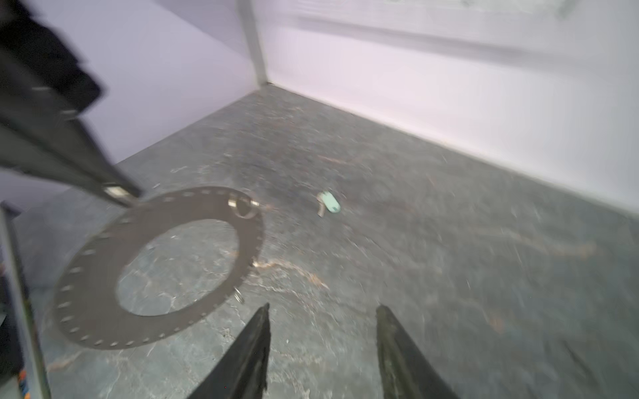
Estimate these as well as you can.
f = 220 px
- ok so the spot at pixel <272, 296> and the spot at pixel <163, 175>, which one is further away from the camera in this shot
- the spot at pixel <163, 175>
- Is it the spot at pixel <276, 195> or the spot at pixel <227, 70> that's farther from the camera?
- the spot at pixel <227, 70>
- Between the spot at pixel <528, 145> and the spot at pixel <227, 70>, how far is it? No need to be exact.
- 32 in
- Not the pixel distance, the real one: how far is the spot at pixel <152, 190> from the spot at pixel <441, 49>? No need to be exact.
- 26 in
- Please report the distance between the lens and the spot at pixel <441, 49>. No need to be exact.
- 18 in
